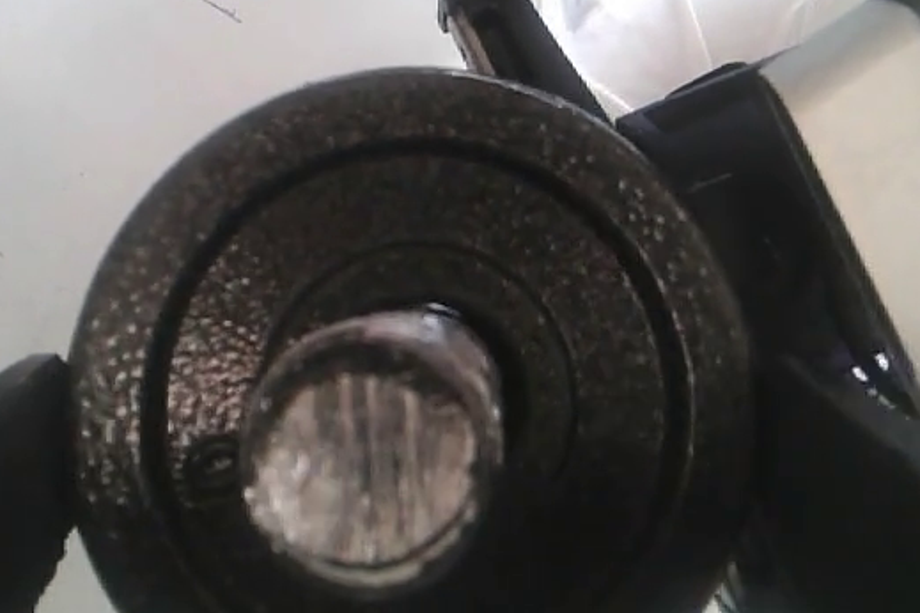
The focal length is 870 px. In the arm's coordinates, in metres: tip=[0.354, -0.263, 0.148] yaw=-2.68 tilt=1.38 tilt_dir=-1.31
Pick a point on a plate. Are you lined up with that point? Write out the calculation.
Plate: at (428, 204)
Where the gripper would land, going straight down: (419, 414)
Error right in the picture ~ -0.019 m
Error up in the picture ~ 0.013 m
Picture right, in the arm's axes = (cos(yaw), sin(yaw)) = (cos(-2.68), sin(-2.68)) = (-0.895, -0.445)
Picture up, in the arm's axes = (-sin(yaw), cos(yaw)) = (0.445, -0.895)
Move = error right * picture right + error up * picture up = -0.019 * (-0.895, -0.445) + 0.013 * (0.445, -0.895) = (0.023, -0.003) m
New position = tip + move = (0.354, -0.263) + (0.023, -0.003) = (0.377, -0.266) m
Length of the move = sqrt(0.023**2 + (-0.003)**2) = 0.023 m
Lined up (within 0.02 m)? 0.023 >= 0.02, so no
